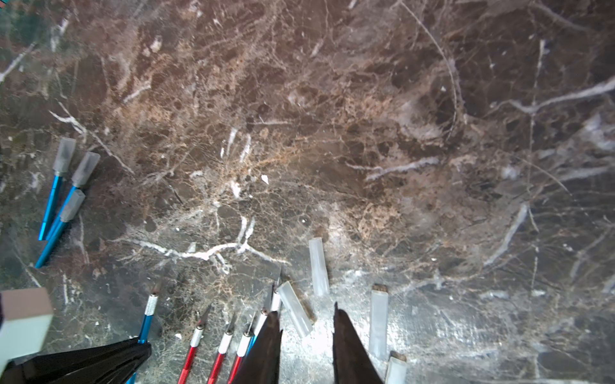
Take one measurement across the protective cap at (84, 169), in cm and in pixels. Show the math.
Physical size ≈ 4.6 cm
Opposite edges: (75, 186), (94, 153)
Size in pixels = √((94 − 75)² + (186 − 153)²) = 38 px
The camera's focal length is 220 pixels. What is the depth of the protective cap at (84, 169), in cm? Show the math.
Depth = focal length × physical size ÷ size in pixels = 220 × 4.6 ÷ 38 = 26.6 cm
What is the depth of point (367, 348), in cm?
16.4
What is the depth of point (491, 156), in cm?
13.5
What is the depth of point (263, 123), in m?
0.184
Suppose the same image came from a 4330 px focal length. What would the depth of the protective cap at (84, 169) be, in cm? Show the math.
Depth = focal length × physical size ÷ size in pixels = 4330 × 4.6 ÷ 38 = 524.2 cm
